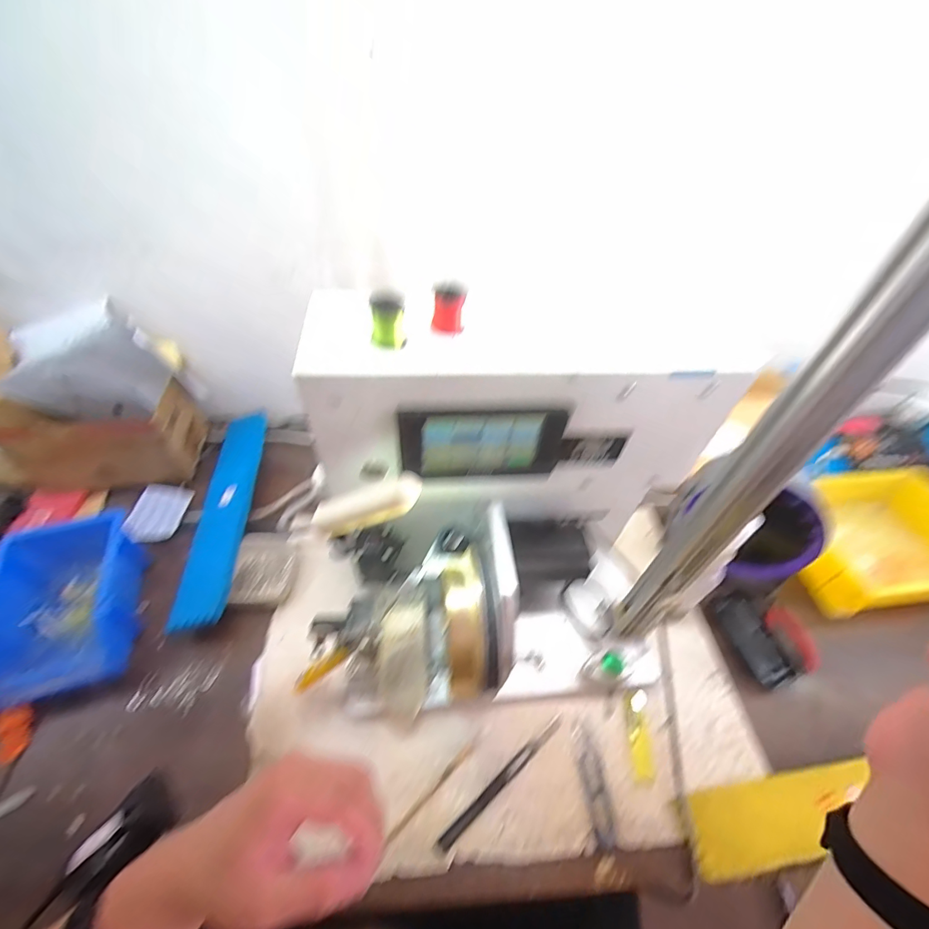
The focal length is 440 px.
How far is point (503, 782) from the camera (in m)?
0.434
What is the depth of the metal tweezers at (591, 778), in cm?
43.8
